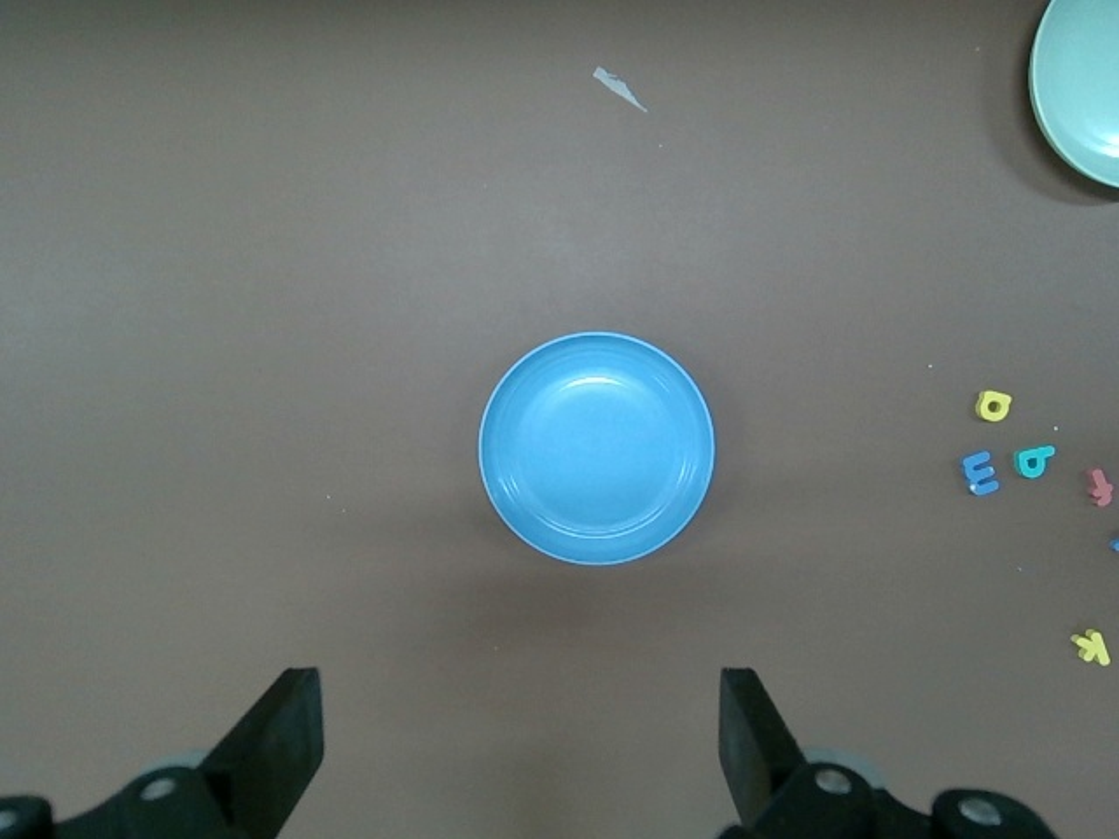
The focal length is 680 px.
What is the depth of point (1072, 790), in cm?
61.8
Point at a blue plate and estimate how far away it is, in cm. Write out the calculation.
Location: (598, 448)
Edge pixels: (478, 449), (714, 449)
Span in the image = 714 − 478 = 236 px
Real span ≈ 19.8 cm
Distance = focal length × real span ÷ span in the image = 680 × 19.8 ÷ 236 = 57.1 cm
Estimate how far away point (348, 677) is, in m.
0.62
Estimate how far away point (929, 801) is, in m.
0.62
